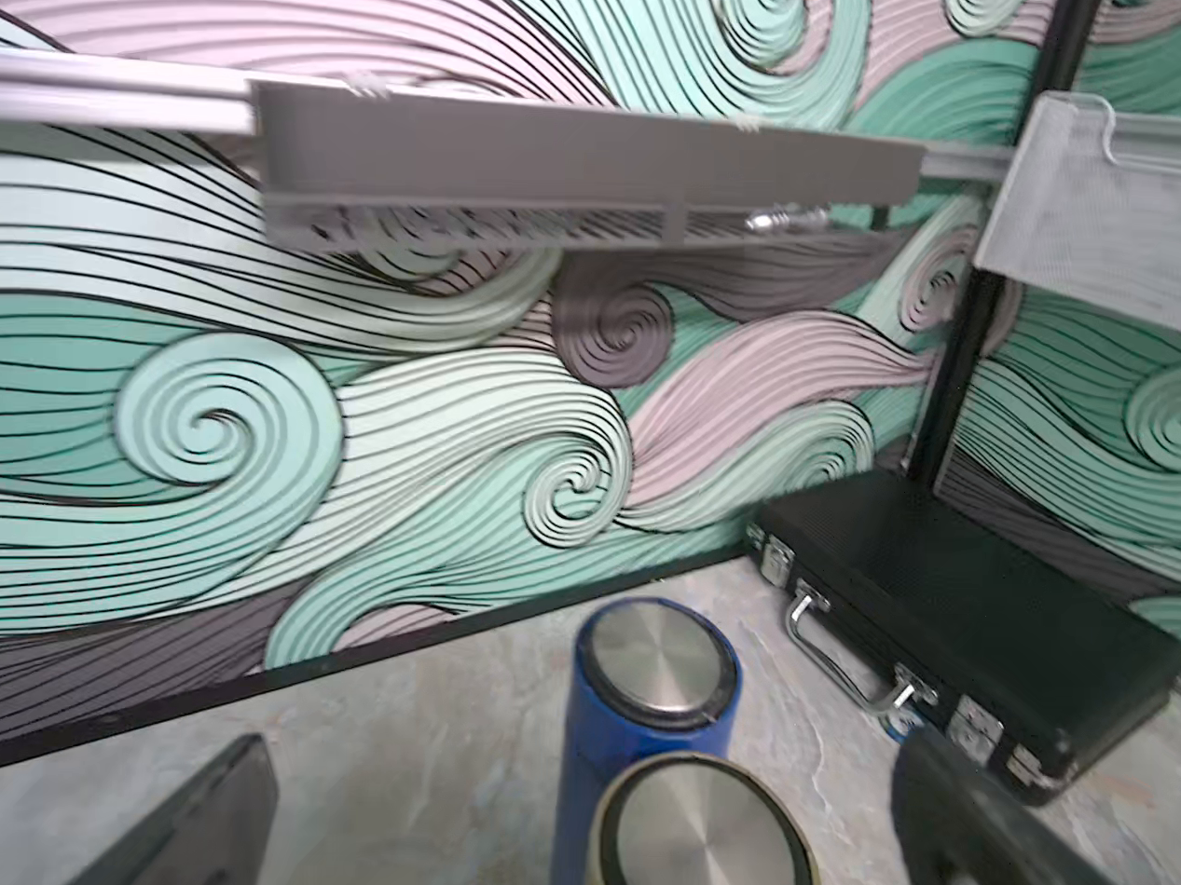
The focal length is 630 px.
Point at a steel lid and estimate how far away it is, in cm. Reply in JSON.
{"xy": [703, 852], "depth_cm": 17.4}
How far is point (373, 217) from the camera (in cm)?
29.0
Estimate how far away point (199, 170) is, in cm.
37.9
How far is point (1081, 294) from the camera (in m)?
0.555
